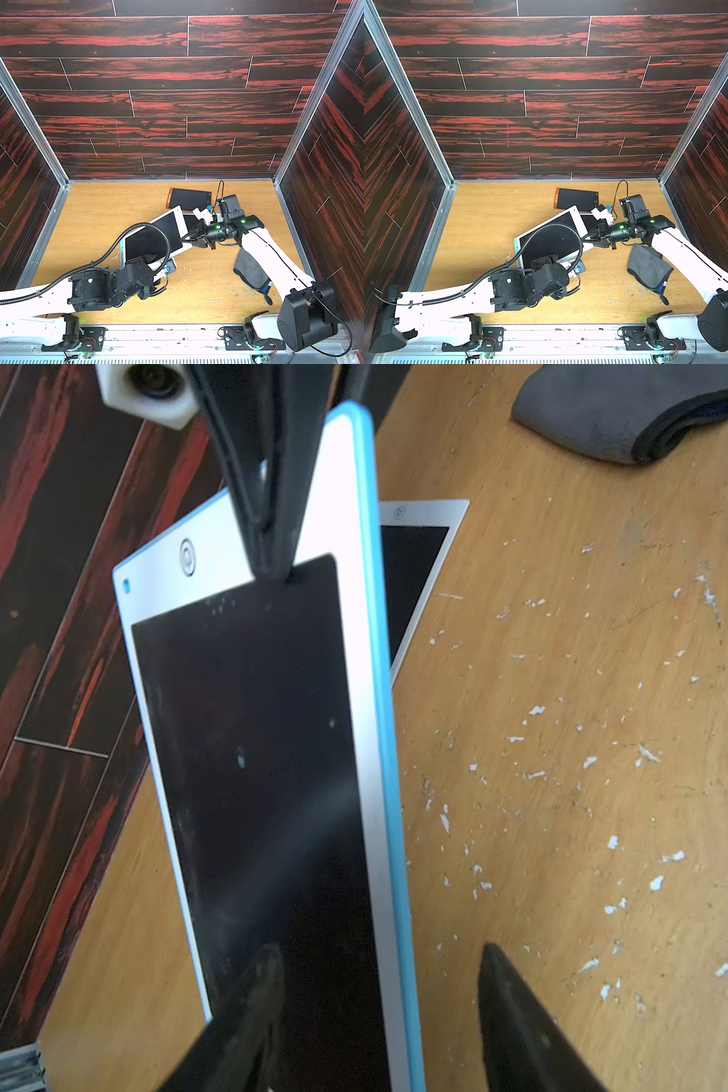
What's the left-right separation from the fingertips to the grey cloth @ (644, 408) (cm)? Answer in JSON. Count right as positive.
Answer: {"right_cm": 18.7}
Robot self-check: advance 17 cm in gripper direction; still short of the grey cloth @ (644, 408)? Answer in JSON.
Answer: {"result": true}
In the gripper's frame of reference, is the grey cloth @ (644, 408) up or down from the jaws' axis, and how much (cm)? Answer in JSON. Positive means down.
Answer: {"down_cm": -14.7}
